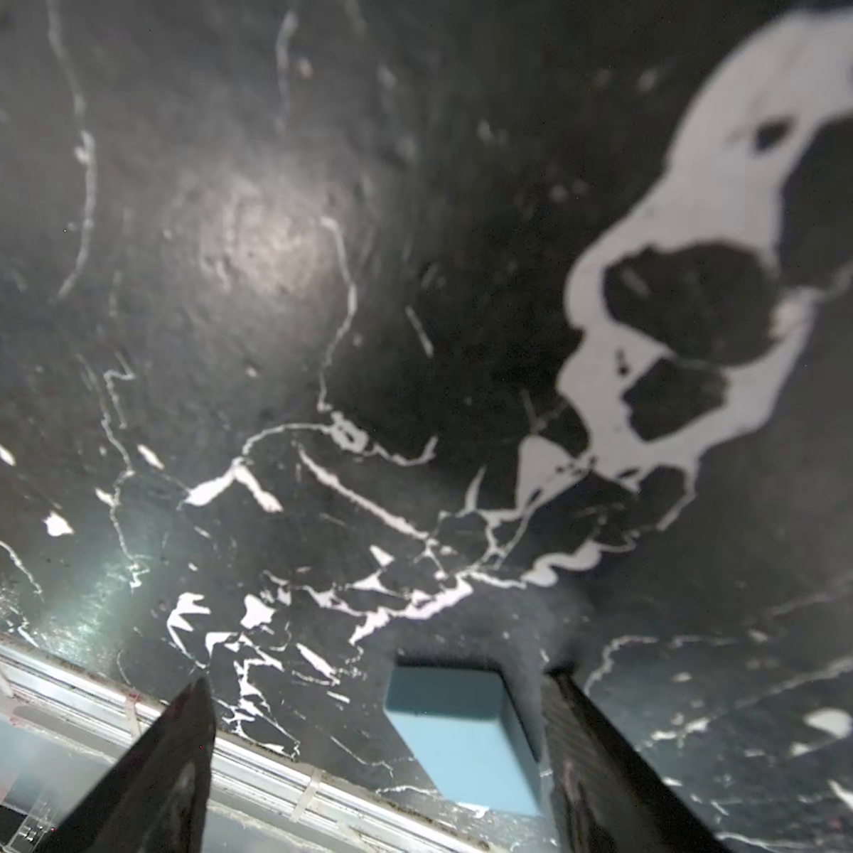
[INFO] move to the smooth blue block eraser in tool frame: right 0.5 inches, down 0.1 inches, forward 0.0 inches
